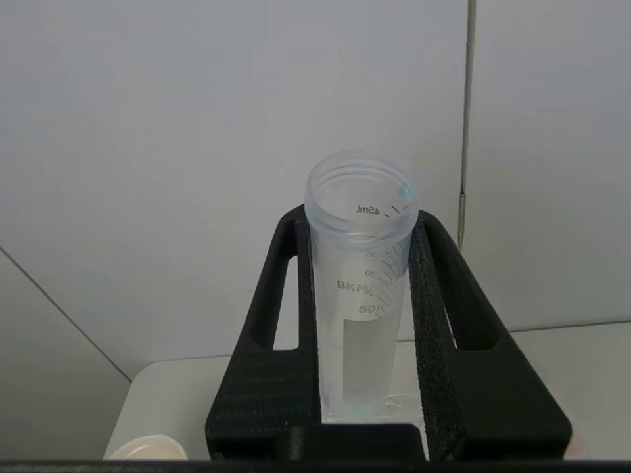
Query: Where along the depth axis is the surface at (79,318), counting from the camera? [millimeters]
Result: Approx. 455 mm
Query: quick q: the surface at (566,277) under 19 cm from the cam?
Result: Nope
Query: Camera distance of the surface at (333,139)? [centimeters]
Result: Approx. 30.0 cm
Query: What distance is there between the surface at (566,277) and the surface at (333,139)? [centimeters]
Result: Approx. 26.6 cm
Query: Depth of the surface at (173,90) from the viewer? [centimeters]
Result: Approx. 27.8 cm
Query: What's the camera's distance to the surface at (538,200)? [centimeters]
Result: Approx. 33.3 cm
